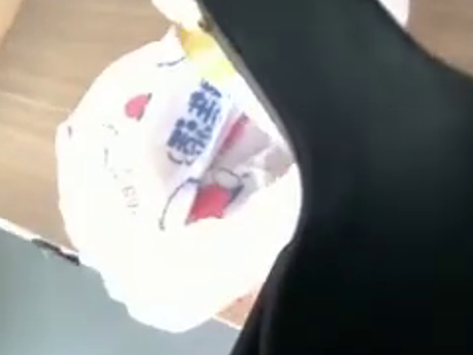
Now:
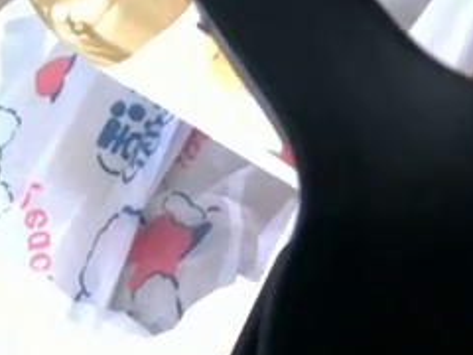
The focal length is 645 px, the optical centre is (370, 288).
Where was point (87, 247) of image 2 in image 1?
[162, 207]
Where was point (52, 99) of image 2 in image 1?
[137, 119]
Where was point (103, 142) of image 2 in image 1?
[171, 144]
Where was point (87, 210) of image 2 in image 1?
[161, 187]
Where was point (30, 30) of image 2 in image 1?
[124, 79]
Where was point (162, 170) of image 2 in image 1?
[211, 157]
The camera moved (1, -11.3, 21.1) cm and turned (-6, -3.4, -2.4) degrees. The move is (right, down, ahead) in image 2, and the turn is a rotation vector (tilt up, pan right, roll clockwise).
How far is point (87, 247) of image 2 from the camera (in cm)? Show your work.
Match in image 1: (162, 207)
Lens distortion: small
With the camera's turn undone = (162, 207) rotated by (6, 3.4, 2.4) degrees = (205, 131)
Disparity in x = 205 - 87 = 118 px
Pixels from centre = 205 - 370 = -165 px
Depth = (focal length · move right - pixels from centre · move ahead) / disparity = (645 · 1 - (-165) · 21.1) / 118 = (645 - (-3481.5)) / 118 = 4126.5 / 118 = 35.0 cm
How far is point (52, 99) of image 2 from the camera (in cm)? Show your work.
Match in image 1: (137, 119)
Lens distortion: small
With the camera's turn undone = (137, 119) rotated by (6, 3.4, 2.4) degrees = (181, 39)
Disparity in x = 181 - 52 = 129 px
Pixels from centre = 181 - 370 = -189 px
Depth = (focal length · move right - pixels from centre · move ahead) / disparity = (645 · 1 - (-189) · 21.1) / 129 = (645 - (-3987.9)) / 129 = 4632.9 / 129 = 35.9 cm
